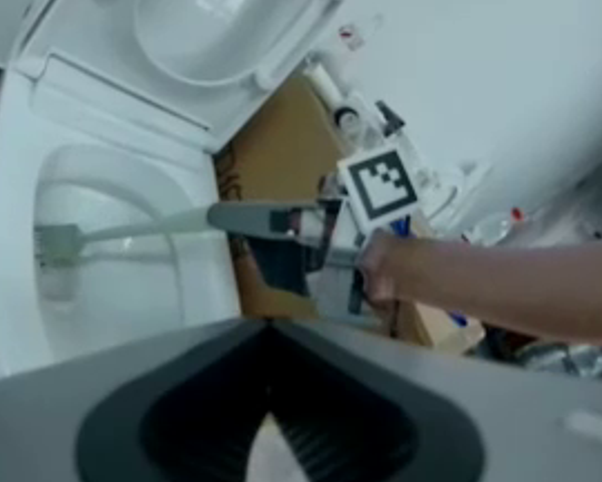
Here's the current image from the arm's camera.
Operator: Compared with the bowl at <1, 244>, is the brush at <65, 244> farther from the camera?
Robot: Yes
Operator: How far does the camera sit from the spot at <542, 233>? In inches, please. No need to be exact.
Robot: 178 inches
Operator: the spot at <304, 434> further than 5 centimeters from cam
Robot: Yes
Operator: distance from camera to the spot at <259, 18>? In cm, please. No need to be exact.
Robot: 47 centimeters
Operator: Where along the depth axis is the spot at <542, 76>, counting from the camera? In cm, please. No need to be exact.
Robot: 134 centimeters
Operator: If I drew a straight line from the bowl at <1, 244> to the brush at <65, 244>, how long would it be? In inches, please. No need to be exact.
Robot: 12 inches
